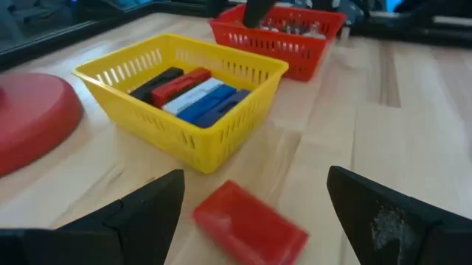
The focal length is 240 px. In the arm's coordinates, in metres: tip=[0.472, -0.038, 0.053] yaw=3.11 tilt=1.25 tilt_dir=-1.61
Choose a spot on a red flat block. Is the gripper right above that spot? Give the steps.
Red flat block: pixel (251, 225)
Going straight down, the gripper lands at: (254, 228)
Gap right in the image ≈ -0.002 m
Gap up in the image ≈ 0.002 m
Image right, in the arm's axes = (cos(yaw), sin(yaw)) = (cos(3.11), sin(3.11)) = (-1.000, 0.032)
Image up, in the arm's axes = (-sin(yaw), cos(yaw)) = (-0.032, -1.000)
Move = gap right × image right + gap up × image up = -0.002 × (-1.000, 0.032) + 0.002 × (-0.032, -1.000) = (0.002, -0.002) m
New position = tip + move = (0.472, -0.038) + (0.002, -0.002) = (0.474, -0.040) m
Length of the move = √(0.002² + (-0.002)²) = 0.003 m
Lined up (within 0.02 m)? 0.003 < 0.02, so yes
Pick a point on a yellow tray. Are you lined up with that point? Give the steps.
Yellow tray: pixel (184, 143)
Going straight down, the gripper lands at: (254, 228)
Gap right in the image ≈ -0.046 m
Gap up in the image ≈ 0.048 m
Image right, in the arm's axes = (cos(yaw), sin(yaw)) = (cos(3.11), sin(3.11)) = (-1.000, 0.032)
Image up, in the arm's axes = (-sin(yaw), cos(yaw)) = (-0.032, -1.000)
Move = gap right × image right + gap up × image up = -0.046 × (-1.000, 0.032) + 0.048 × (-0.032, -1.000) = (0.044, -0.049) m
New position = tip + move = (0.472, -0.038) + (0.044, -0.049) = (0.516, -0.087) m
Length of the move = √(0.044² + (-0.049)²) = 0.066 m
Lined up (within 0.02 m)? 0.066 ≥ 0.02, so no
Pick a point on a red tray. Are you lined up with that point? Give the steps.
Red tray: pixel (296, 59)
Going straight down, the gripper lands at: (254, 228)
Gap right in the image ≈ 0.059 m
Gap up in the image ≈ 0.199 m
Image right, in the arm's axes = (cos(yaw), sin(yaw)) = (cos(3.11), sin(3.11)) = (-1.000, 0.032)
Image up, in the arm's axes = (-sin(yaw), cos(yaw)) = (-0.032, -1.000)
Move = gap right × image right + gap up × image up = 0.059 × (-1.000, 0.032) + 0.199 × (-0.032, -1.000) = (-0.065, -0.197) m
New position = tip + move = (0.472, -0.038) + (-0.065, -0.197) = (0.407, -0.235) m
Length of the move = √((-0.065)² + (-0.197)²) = 0.207 m
Lined up (within 0.02 m)? 0.207 ≥ 0.02, so no
